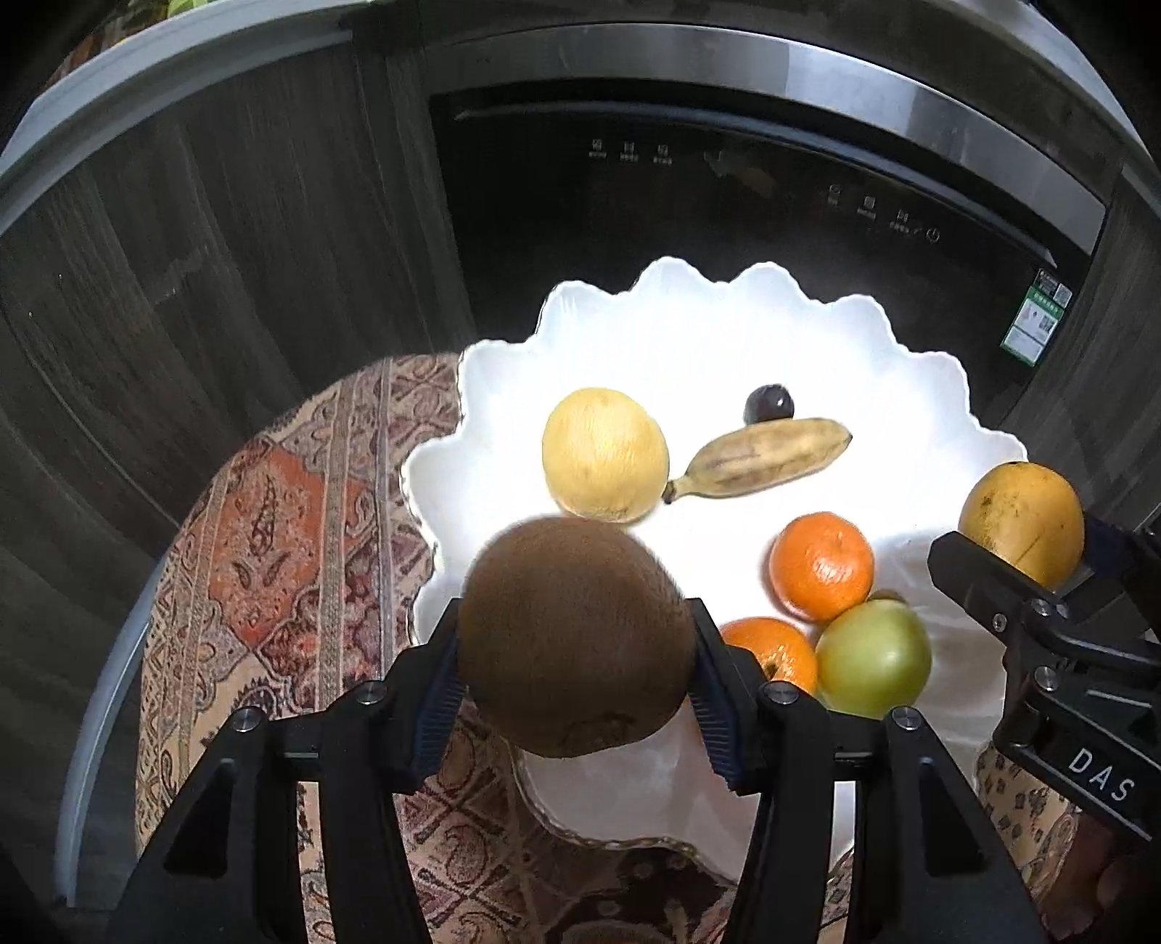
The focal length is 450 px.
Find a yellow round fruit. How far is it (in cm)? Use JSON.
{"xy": [602, 450], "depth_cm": 16.9}
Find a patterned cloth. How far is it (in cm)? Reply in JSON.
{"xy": [296, 568], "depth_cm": 20.7}
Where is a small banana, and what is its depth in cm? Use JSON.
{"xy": [747, 460], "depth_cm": 19.4}
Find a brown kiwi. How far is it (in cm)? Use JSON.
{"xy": [578, 643], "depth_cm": 8.1}
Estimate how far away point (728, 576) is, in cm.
19.0
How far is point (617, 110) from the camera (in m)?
0.25
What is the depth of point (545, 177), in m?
0.33
